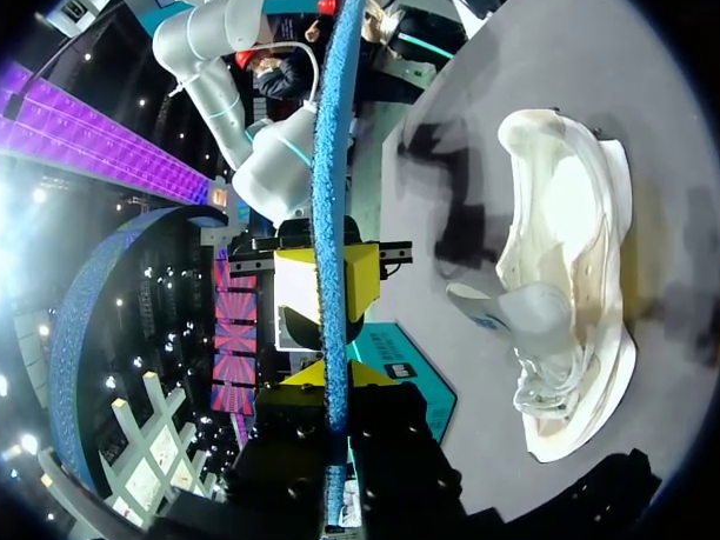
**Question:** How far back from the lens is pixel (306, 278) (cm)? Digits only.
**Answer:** 8.5

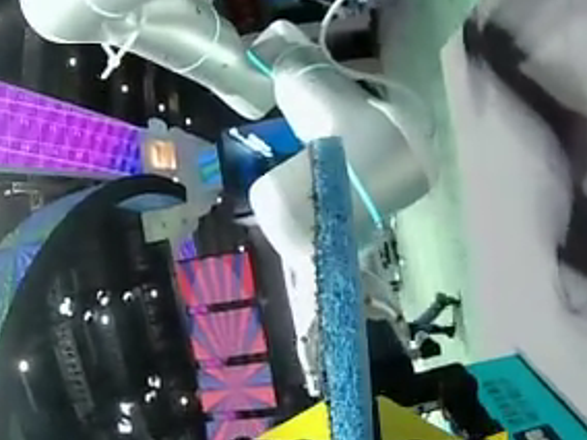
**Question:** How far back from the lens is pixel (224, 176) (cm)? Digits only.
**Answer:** 699.2

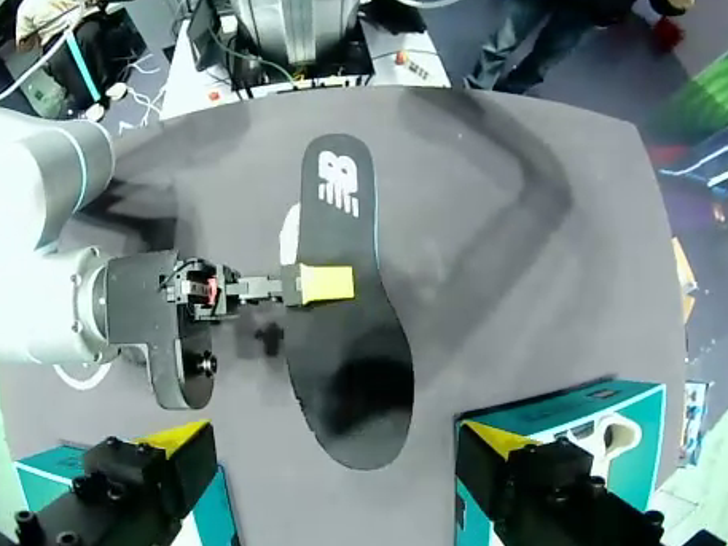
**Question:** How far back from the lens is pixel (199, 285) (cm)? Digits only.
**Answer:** 19.5

